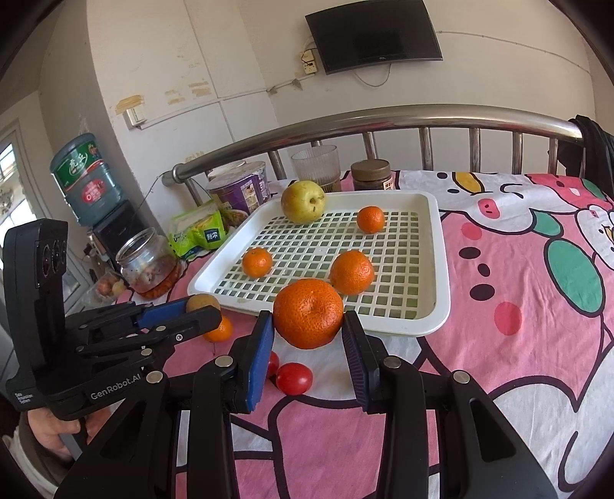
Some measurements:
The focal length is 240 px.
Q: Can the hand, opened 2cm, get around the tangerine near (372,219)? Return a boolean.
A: False
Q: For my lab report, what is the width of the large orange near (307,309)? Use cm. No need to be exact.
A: Somewhere near 4cm.
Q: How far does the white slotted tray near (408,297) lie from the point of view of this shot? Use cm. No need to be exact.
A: The camera is 22cm from the white slotted tray near (408,297).
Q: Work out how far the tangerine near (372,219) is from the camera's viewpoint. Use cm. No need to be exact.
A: Approximately 30cm.
